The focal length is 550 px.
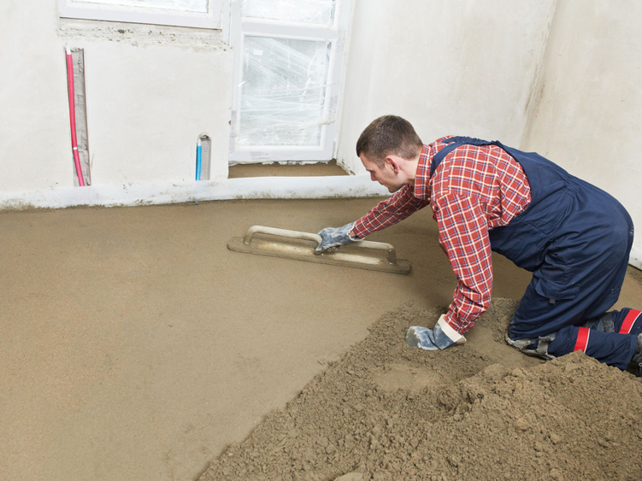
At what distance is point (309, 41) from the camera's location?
3438mm

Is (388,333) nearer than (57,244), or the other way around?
(388,333)

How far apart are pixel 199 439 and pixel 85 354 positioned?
0.57 m

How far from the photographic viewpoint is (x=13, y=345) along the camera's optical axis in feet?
6.36

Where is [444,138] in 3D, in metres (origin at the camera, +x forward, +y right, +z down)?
(2.08, 0.48, -0.39)

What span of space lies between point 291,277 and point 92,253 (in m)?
0.91

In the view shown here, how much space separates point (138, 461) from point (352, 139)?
2555 mm

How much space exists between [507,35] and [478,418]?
2663 mm

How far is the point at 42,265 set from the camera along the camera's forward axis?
7.98 ft

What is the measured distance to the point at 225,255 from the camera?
107 inches

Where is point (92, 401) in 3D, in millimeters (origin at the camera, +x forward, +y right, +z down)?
(1737, -702, 498)

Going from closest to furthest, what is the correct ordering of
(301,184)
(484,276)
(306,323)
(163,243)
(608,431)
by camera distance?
1. (608,431)
2. (484,276)
3. (306,323)
4. (163,243)
5. (301,184)

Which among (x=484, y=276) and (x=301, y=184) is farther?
(x=301, y=184)

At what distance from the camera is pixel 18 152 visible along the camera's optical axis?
111 inches

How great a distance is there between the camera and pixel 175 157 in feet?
10.3

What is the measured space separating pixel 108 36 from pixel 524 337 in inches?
94.0

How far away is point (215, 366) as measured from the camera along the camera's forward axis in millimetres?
1953

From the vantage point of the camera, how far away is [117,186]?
3065 millimetres

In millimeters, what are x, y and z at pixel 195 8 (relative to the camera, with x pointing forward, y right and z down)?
(2913, -654, -1211)

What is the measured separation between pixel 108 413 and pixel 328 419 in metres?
0.67

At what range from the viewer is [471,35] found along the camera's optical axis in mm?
3340

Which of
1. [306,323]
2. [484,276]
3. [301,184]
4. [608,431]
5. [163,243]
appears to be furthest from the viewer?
[301,184]

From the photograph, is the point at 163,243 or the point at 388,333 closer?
the point at 388,333
